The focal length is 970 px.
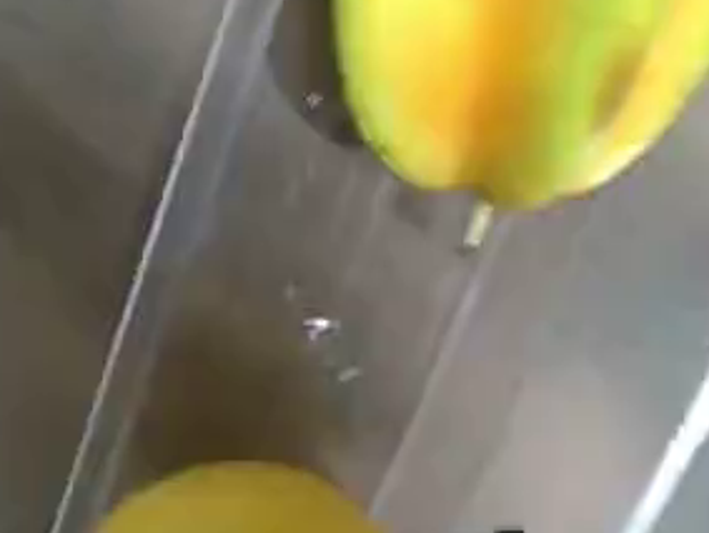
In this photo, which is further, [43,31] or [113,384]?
[113,384]

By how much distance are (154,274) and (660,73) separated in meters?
0.105

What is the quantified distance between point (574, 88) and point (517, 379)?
109 millimetres

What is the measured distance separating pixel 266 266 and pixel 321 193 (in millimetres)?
19

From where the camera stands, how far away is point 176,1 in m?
0.178

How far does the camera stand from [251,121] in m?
0.191

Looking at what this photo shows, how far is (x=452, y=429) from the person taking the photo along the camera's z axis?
0.235 meters

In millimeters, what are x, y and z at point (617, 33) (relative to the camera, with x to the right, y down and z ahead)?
(35, -32, 133)

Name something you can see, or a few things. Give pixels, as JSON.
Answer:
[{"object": "clear rack", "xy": [154, 311]}]

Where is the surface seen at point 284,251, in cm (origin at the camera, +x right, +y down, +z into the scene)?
(-1.5, -0.3, 20.4)

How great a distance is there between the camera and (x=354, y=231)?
20.7 cm

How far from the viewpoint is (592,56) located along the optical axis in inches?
5.34

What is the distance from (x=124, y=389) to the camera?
0.206 m

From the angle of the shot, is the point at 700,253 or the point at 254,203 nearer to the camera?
the point at 254,203

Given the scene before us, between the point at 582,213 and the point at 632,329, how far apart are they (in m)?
0.036

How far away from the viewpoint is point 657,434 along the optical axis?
0.254 m

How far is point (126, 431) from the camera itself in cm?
21.0
